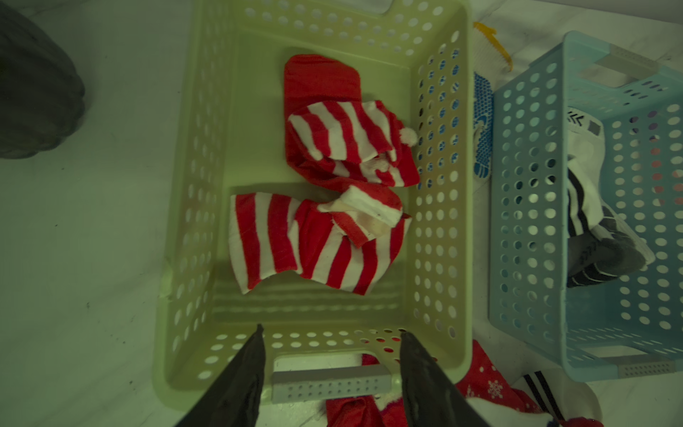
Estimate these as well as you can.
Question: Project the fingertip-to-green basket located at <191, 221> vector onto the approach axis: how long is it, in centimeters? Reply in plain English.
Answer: 7.7 cm more.

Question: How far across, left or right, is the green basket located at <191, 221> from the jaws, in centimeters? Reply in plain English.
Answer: 9.6 cm left, approximately.

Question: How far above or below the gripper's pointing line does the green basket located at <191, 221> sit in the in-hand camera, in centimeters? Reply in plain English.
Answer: That's 1.0 cm up, gripper frame.

